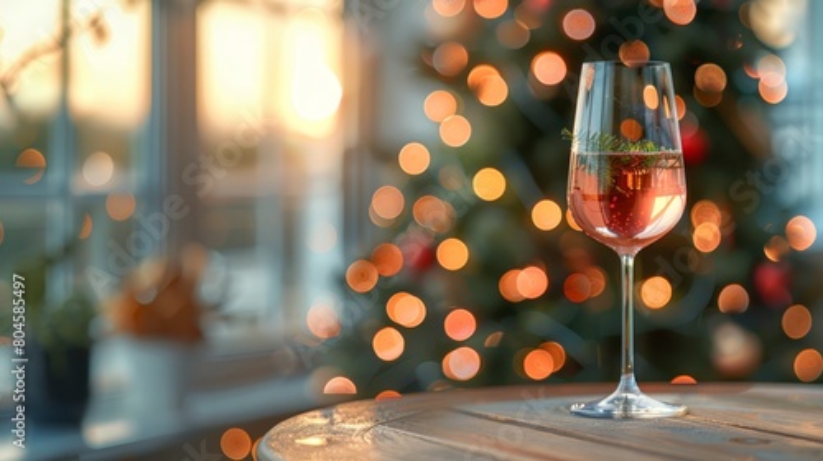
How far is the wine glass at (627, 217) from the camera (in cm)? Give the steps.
Endpoints: (627, 64), (627, 417)
True size: about 29.8 cm
Apparent size = 417 - 64 = 353 px
Focal length: about 1350 px
Distance = focal length * true size / apparent size = 1350 * 29.8 / 353 = 114.0 cm
